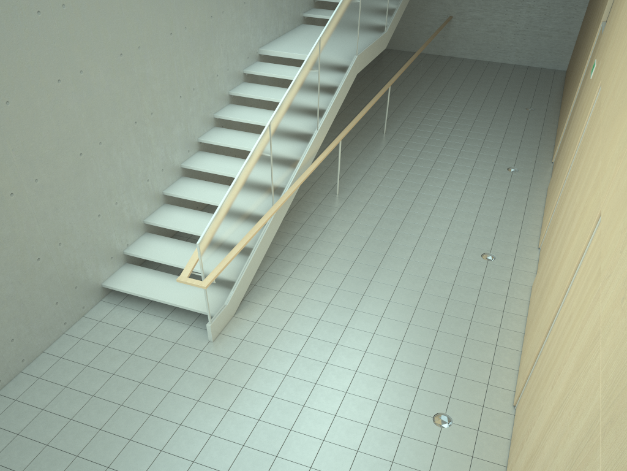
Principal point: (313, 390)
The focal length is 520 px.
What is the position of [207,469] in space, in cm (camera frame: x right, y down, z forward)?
(-91, 67, 447)

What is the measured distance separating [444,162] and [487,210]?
174 cm

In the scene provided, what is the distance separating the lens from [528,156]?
9214 mm

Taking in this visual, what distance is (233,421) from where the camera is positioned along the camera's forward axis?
485 centimetres

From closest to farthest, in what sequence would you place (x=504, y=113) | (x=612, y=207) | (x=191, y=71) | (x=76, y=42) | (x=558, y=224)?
(x=612, y=207), (x=76, y=42), (x=558, y=224), (x=191, y=71), (x=504, y=113)

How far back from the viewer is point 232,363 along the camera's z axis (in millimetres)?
5385

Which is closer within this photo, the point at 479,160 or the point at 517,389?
the point at 517,389

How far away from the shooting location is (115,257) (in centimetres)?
612

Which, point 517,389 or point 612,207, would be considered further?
point 517,389

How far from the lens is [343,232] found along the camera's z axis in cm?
726

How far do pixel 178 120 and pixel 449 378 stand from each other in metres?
4.64

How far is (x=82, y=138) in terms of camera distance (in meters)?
5.17

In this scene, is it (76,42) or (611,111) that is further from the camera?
(76,42)

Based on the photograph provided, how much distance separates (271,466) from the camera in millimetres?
4509

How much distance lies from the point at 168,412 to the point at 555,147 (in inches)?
329

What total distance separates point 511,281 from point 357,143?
15.2 ft

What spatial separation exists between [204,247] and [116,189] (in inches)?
67.8

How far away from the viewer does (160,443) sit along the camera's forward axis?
15.3ft

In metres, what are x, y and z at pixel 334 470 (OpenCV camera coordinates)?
(0.18, 0.68, 4.49)

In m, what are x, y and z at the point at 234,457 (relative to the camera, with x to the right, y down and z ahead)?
(-0.70, 0.58, 4.57)

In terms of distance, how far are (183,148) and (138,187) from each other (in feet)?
3.46

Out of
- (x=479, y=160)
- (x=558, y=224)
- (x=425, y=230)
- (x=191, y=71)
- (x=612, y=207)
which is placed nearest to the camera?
(x=612, y=207)

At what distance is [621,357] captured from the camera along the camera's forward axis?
2203 millimetres
